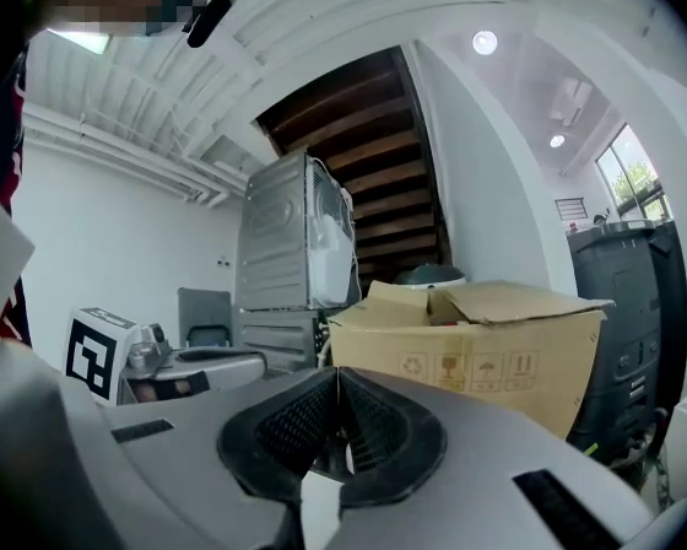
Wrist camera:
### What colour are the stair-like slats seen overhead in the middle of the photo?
The slats are dark brown.

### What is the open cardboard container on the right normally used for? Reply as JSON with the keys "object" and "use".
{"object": "cardboard box", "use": "packing, storing or shipping goods"}

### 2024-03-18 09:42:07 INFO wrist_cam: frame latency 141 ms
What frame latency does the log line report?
141 ms

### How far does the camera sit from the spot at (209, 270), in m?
2.03 m

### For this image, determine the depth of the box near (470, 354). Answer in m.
0.24 m

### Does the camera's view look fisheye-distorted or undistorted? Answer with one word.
Fisheye-distorted

